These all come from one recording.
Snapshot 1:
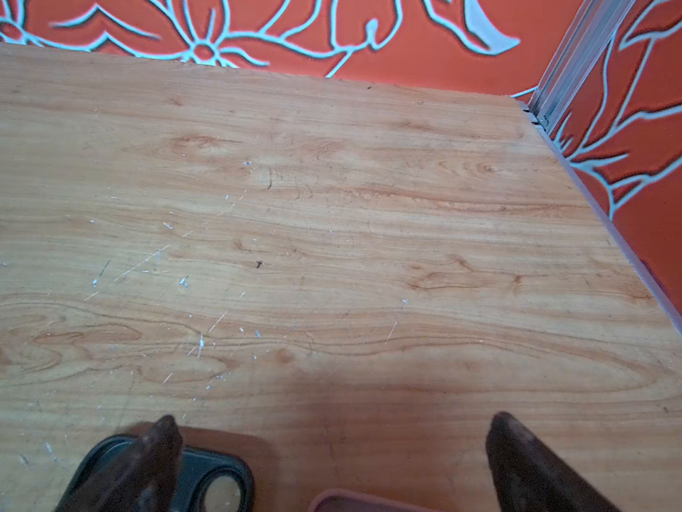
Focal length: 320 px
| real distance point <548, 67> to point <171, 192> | 19 inches |
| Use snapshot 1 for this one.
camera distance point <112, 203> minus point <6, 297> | 2 inches |
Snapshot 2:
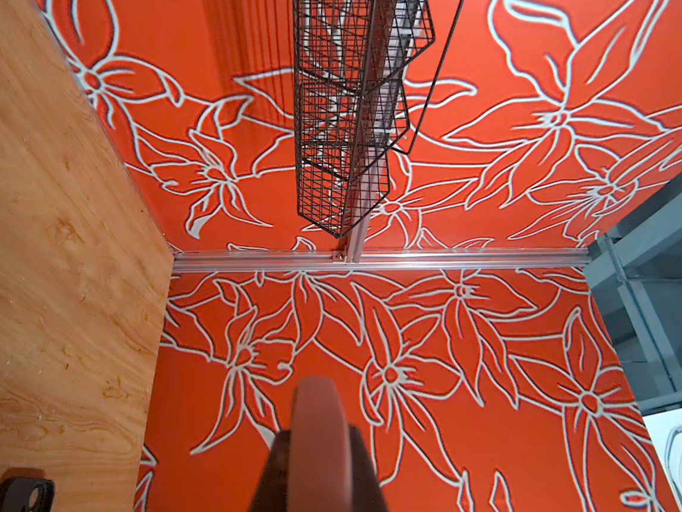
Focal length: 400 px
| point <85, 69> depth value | 18 inches |
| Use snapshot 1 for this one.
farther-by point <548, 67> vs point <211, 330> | 10 inches |
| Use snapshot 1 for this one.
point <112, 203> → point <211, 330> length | 5 inches |
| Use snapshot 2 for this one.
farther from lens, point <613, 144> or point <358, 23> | Point <613, 144> |
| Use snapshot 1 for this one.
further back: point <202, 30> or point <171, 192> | Point <202, 30> |
